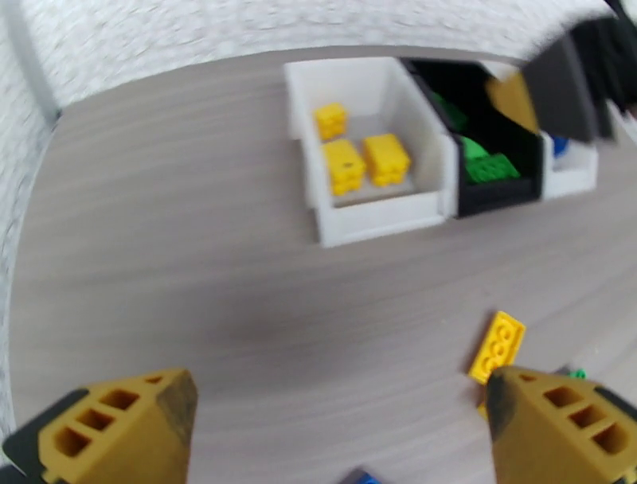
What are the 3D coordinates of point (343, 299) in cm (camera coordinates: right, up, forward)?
(0.9, -5.5, 27.0)

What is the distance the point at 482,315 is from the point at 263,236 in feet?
0.680

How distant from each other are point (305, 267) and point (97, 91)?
48.9 cm

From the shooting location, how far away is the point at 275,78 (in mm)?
414

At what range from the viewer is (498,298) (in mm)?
276

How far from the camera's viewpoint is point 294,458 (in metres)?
0.202

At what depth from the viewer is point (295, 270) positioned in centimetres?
28.0

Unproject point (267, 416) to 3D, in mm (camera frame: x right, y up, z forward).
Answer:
(-49, -138, 218)

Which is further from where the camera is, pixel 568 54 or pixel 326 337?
pixel 326 337

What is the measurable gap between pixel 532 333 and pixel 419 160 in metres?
0.201

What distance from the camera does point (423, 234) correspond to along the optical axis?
30.6cm

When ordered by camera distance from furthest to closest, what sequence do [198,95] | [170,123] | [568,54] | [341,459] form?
1. [198,95]
2. [170,123]
3. [341,459]
4. [568,54]

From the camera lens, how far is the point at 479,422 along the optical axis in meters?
0.219

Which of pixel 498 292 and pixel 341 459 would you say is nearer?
pixel 341 459

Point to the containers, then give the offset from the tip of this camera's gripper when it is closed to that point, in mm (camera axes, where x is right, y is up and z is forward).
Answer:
(382, 223), offset (38, 55, 177)

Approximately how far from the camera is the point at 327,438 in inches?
8.37

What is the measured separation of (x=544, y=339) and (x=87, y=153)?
57.0cm

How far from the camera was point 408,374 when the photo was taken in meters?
0.241
